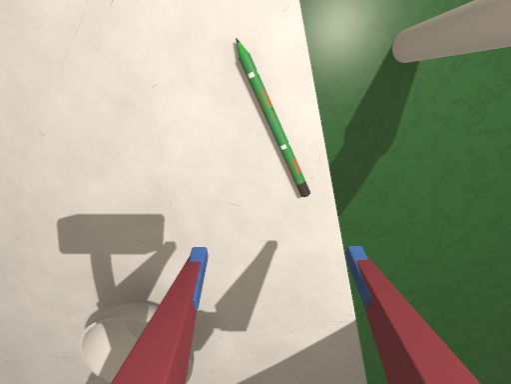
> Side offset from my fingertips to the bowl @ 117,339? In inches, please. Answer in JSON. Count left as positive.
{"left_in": 6.7}
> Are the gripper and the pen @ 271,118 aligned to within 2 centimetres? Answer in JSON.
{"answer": false}
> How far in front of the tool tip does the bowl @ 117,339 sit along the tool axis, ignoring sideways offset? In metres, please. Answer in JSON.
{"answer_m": 0.054}
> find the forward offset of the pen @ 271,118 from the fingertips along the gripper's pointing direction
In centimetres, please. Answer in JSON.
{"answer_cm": 8.9}
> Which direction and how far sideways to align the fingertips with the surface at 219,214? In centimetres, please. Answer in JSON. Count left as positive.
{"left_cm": 4.5}
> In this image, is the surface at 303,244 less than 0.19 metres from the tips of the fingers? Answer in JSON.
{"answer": true}
